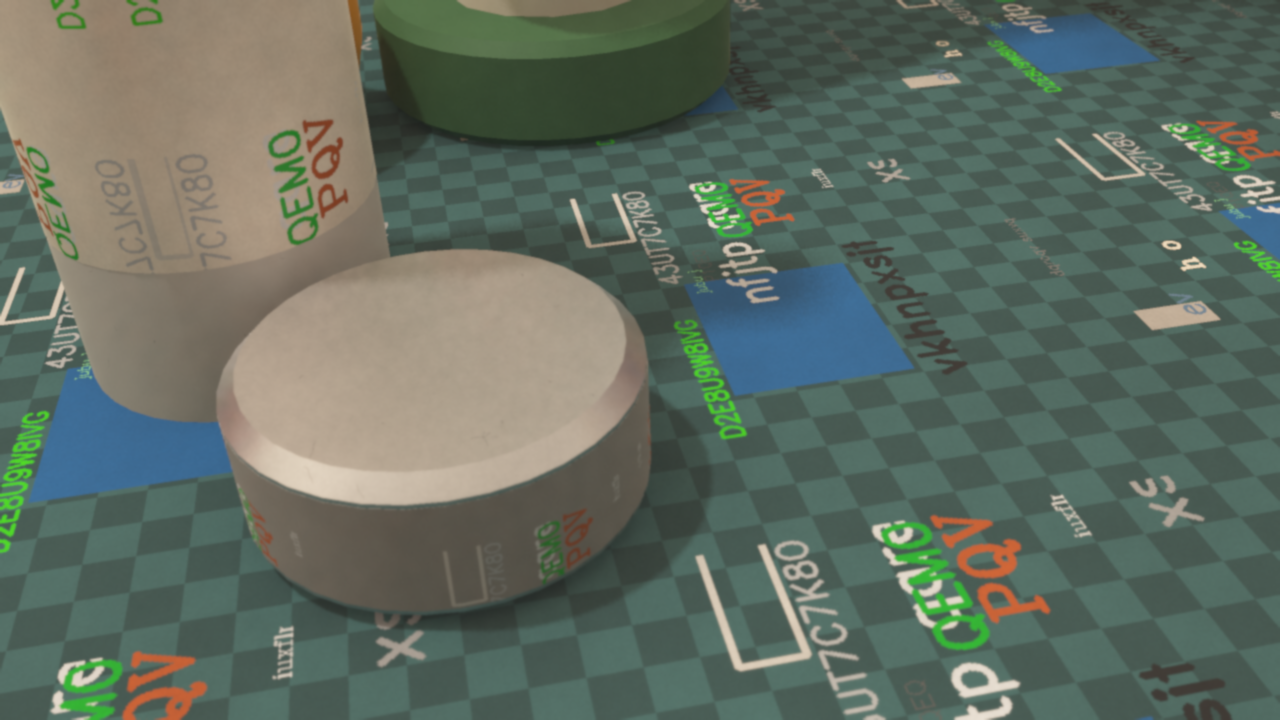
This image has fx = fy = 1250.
- Distance between the can at (438,430) and pixel (444,594) please
Round it.
- approx 3 cm
- Roughly how far is pixel (960,61) from pixel (740,8) in the actual scene? Round it.
- I'd say 10 cm.
- ok so pixel (103,26) and pixel (612,288), which one is further away from the camera in this shot
- It would be pixel (612,288).
- How far would I have to move to get from pixel (612,288) to pixel (130,181) in a straight line? Round it.
- 12 cm or so.
- Estimate depth: the can at (438,430). Round it.
- 22 cm from the camera.
